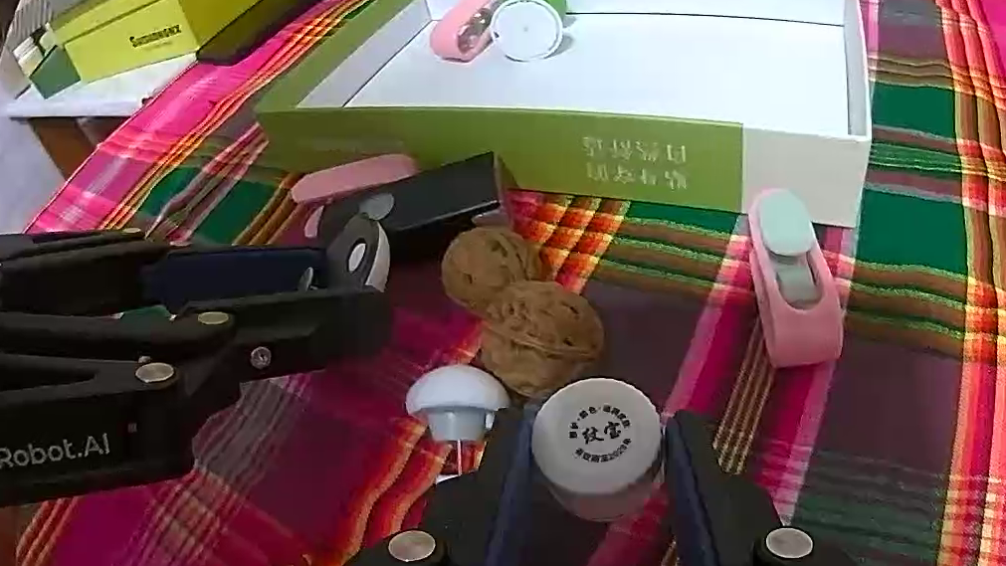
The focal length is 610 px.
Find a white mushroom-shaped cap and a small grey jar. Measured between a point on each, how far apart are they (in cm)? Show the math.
White mushroom-shaped cap: at (458, 399), depth ≈ 13.8 cm
Small grey jar: at (597, 440), depth ≈ 11.9 cm
Gap in the image plane ≈ 3.2 cm
Depth gap = 13.8 − 11.9 = 1.9 cm
Distance = √(gap in the image plane² + depth gap²) = √(3.2² + 1.9²) = 3.7 cm
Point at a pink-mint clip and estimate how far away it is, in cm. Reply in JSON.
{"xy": [792, 285], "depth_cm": 15.0}
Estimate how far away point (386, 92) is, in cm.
28.7
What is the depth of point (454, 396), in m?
0.138
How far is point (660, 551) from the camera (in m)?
0.127
